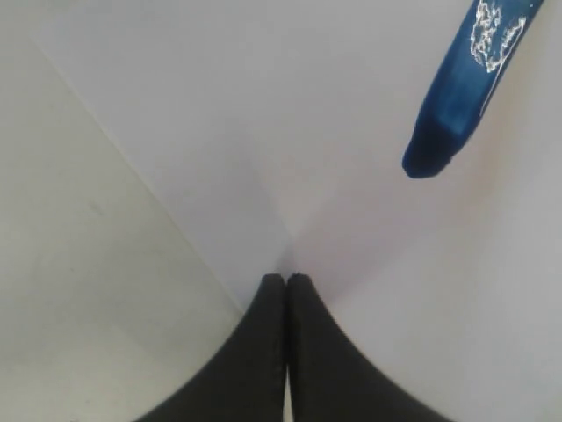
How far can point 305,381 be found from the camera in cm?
6.9

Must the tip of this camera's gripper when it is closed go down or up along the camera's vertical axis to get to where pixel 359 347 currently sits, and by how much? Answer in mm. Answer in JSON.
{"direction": "down", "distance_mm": 19}

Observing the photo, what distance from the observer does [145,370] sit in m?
0.118

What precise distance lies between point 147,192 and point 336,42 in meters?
0.070

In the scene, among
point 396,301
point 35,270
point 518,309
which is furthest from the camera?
point 518,309

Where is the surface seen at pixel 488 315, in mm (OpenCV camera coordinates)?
(77, 46, 161)

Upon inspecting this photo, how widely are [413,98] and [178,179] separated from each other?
79 mm

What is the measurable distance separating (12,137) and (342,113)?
87 mm

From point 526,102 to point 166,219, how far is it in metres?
0.132

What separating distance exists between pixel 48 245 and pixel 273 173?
0.061 metres

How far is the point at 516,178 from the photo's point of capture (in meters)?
0.159

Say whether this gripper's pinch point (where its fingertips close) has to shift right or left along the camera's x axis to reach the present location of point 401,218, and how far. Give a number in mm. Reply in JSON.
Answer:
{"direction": "right", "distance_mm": 39}

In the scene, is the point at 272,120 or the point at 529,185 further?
the point at 529,185

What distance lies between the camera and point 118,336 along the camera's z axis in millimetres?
115

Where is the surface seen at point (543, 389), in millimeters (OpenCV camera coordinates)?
(107, 80, 176)

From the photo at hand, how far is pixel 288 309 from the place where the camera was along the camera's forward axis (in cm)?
9.5

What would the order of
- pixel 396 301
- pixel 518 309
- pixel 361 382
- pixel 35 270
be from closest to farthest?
pixel 361 382 < pixel 35 270 < pixel 396 301 < pixel 518 309

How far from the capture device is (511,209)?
0.525 ft

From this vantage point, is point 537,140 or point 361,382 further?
point 537,140

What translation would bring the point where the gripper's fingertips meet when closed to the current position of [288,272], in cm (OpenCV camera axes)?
(0.1, -0.8, 1.0)

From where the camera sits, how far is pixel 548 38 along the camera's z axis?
0.519 ft

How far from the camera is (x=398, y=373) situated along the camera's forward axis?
148 millimetres

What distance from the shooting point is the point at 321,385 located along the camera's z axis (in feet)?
0.223

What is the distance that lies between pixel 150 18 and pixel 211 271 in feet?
0.223

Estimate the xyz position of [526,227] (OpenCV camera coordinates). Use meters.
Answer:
(0.092, 0.013, 0.163)

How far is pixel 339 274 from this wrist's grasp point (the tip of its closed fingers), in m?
0.025
